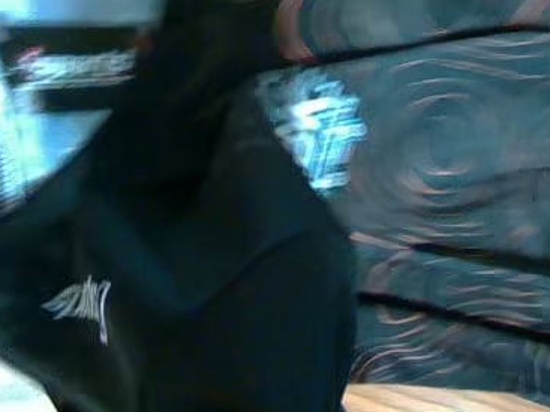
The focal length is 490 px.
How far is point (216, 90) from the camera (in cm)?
19.9
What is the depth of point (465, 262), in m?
0.30
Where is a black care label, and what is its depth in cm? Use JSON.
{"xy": [68, 62], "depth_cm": 17.1}
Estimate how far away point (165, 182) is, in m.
0.20
